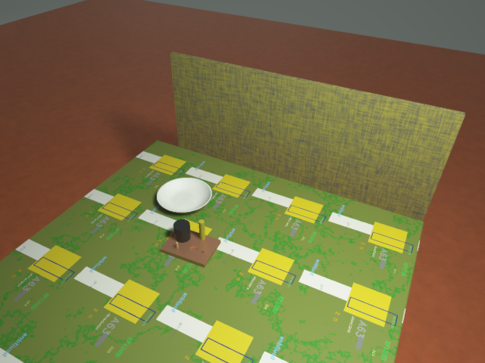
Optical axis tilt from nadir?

52°.

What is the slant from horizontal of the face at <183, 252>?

1°.

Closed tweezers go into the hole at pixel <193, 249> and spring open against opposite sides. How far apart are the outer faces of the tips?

2 centimeters.

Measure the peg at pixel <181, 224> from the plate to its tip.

4 centimeters.

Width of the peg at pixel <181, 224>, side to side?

4 centimeters.

